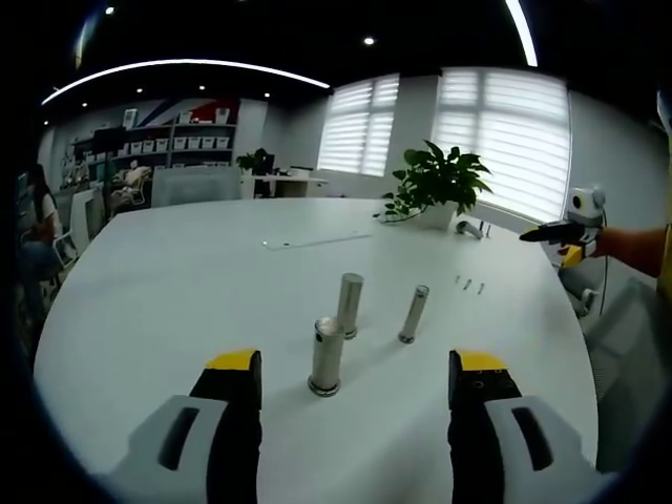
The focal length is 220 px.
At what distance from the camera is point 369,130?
3.144 m

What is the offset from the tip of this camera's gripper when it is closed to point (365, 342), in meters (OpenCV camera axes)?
(0.011, 0.028, 0.093)

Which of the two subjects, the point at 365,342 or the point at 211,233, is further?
the point at 211,233

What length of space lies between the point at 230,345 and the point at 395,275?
27.9 cm

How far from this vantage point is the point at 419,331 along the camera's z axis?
9.34 inches

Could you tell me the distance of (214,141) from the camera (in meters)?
3.694

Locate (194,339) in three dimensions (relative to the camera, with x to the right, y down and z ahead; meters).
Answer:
(-0.148, 0.079, 0.160)

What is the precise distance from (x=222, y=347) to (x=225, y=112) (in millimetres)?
5486

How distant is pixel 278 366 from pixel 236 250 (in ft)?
0.900

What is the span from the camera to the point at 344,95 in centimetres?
339.4

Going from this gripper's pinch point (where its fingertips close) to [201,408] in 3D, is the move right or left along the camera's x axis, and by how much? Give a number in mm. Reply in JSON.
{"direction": "left", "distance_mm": 53}

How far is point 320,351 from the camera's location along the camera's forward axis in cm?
13.1

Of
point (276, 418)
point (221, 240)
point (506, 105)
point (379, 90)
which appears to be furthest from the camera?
point (379, 90)

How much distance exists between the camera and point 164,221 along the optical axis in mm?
466

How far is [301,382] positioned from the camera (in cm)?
15.1

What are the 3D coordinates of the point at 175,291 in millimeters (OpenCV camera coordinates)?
(-225, 45, 215)

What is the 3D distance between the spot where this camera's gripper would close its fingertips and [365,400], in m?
0.060

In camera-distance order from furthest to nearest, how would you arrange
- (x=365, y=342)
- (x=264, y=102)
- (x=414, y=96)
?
(x=264, y=102) > (x=414, y=96) > (x=365, y=342)

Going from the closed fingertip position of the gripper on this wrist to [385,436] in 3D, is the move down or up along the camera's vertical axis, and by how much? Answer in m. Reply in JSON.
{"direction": "down", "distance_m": 0.066}

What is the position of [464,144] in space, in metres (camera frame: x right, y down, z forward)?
(1.319, -1.306, 2.113)

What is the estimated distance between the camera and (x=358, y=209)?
0.995 m

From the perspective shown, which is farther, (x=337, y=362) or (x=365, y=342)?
(x=365, y=342)

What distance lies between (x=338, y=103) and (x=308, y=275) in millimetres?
4367

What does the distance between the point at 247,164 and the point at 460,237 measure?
3056 mm

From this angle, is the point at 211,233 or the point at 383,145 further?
the point at 383,145

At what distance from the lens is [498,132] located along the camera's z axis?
5.834ft

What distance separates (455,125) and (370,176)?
4.962 ft
